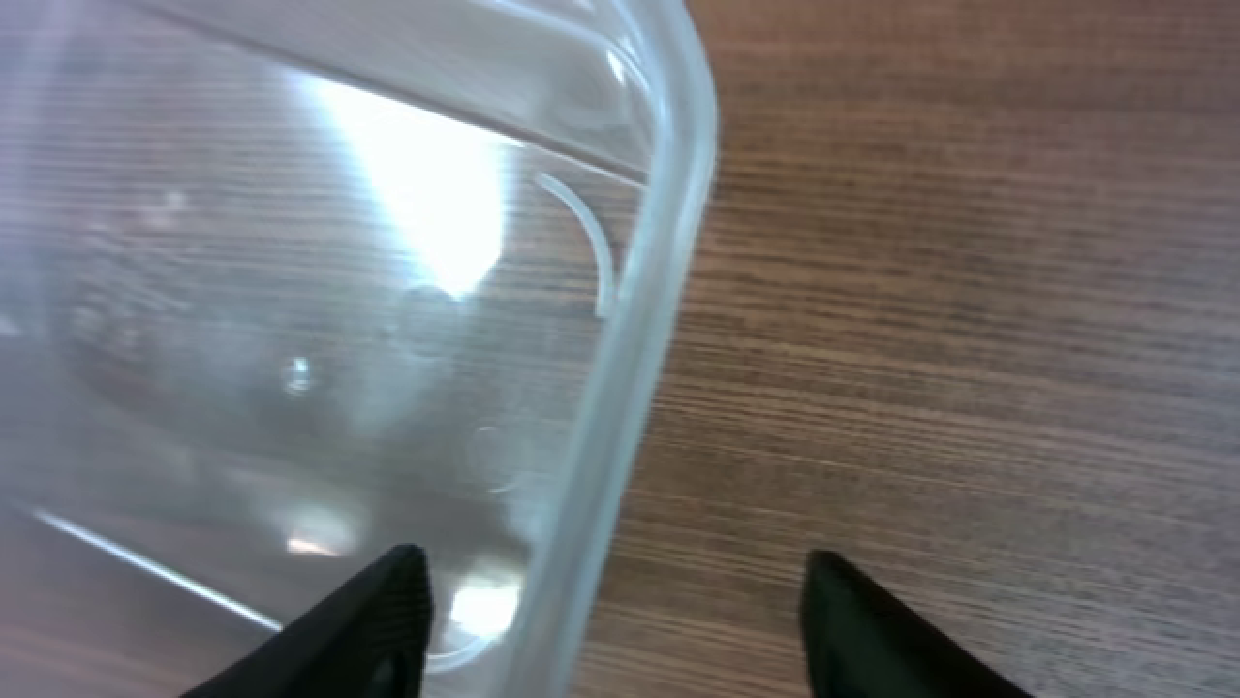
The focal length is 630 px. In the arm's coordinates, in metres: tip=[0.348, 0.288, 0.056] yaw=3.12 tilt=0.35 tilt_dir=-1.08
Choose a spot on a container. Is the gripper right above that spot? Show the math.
Container: pixel (355, 200)
Spot straight below the gripper: (661, 450)
Offset right in the image ≈ -0.083 m
Offset up in the image ≈ 0.064 m
Image right, in the arm's axes = (cos(yaw), sin(yaw)) = (cos(3.12), sin(3.12)) = (-1.000, 0.022)
Image up, in the arm's axes = (-sin(yaw), cos(yaw)) = (-0.022, -1.000)
Move = offset right × image right + offset up × image up = -0.083 × (-1.000, 0.022) + 0.064 × (-0.022, -1.000) = (0.082, -0.066) m
New position = tip + move = (0.348, 0.288) + (0.082, -0.066) = (0.430, 0.222) m
Distance to move = √(0.082² + (-0.066)²) = 0.105 m
Lined up (within 0.02 m)? 0.105 ≥ 0.02, so no
